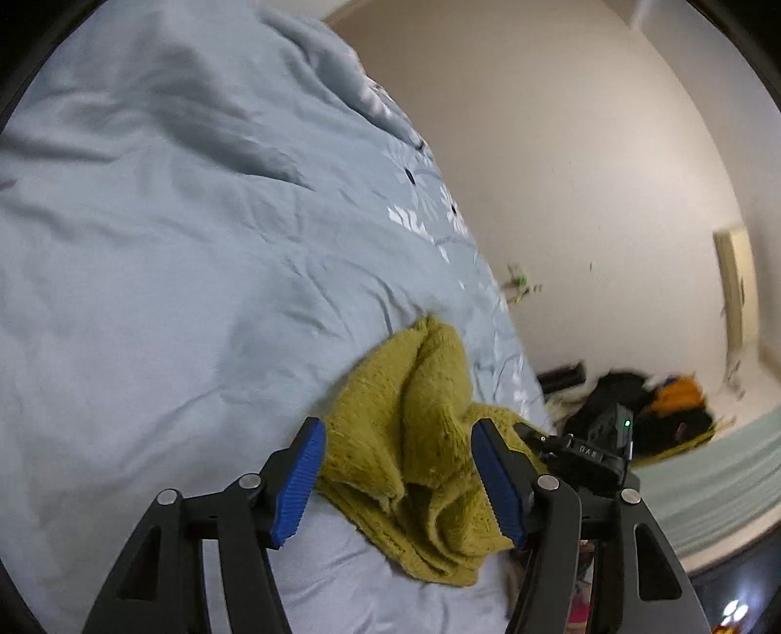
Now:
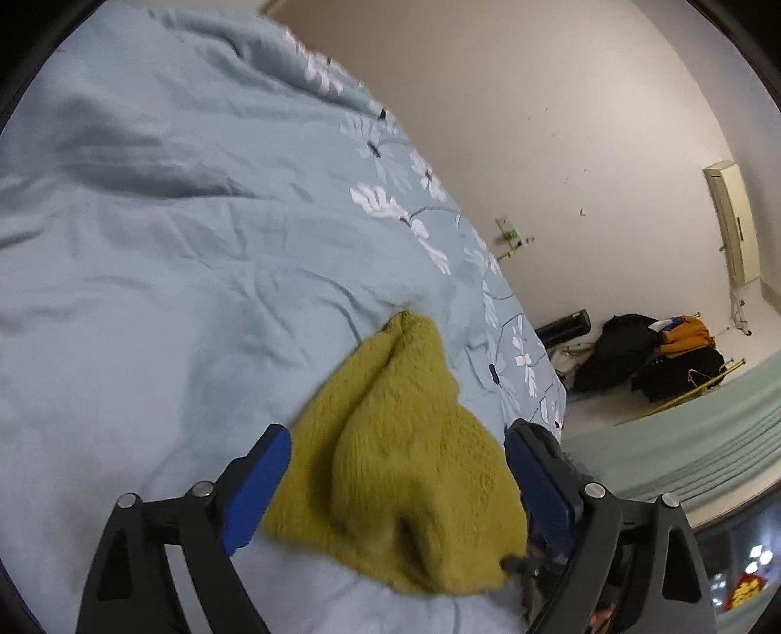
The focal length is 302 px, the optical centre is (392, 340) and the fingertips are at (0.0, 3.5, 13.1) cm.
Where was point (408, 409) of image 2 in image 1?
[443, 397]
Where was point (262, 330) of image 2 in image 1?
[311, 303]
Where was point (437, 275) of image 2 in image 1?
[459, 294]
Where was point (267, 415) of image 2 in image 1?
[308, 376]
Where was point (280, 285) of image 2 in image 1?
[329, 270]
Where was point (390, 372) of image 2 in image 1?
[429, 359]
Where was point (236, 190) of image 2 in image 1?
[299, 181]
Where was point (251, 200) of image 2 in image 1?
[312, 191]
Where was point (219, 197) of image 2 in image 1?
[284, 182]
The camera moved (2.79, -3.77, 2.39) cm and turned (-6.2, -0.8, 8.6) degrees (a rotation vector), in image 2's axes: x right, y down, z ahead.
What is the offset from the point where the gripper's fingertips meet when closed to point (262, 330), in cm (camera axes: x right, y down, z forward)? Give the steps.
In image 1: (311, 303)
Lens distortion: small
Corrected for the turn = (311, 303) rotated by (6.2, 0.8, -8.6) degrees = (307, 282)
Disparity in y = 282 - 330 = -48 px
Pixels from centre = 282 - 340 = -58 px
Depth = (focal length * move down - pixels from centre * move ahead) / disparity = (302 * (-3.77) - (-58) * 2.39) / (-48) = (-1138.54 - (-138.62)) / (-48) = -999.92 / (-48) = 20.8 cm
Right of the camera ~ -9.6 cm
Down from the camera ~ -0.7 cm
Offset = (right, down, depth) - fingertips = (-9.6, -0.7, 20.8) - (0.0, 3.5, 13.1) = (-9.6, -4.2, 7.7) cm
Would closing now pinch that exact spot? no
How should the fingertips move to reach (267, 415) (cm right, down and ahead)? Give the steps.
In image 1: (308, 376)
Lens distortion: too large to triangulate
Depth ~ 17.3 cm
Right of the camera ~ -7.8 cm
Down from the camera ~ 4.7 cm
Offset = (right, down, depth) - fingertips = (-7.8, 4.7, 17.3) - (0.0, 3.5, 13.1) = (-7.8, 1.2, 4.2) cm
Would closing now pinch that exact spot? no
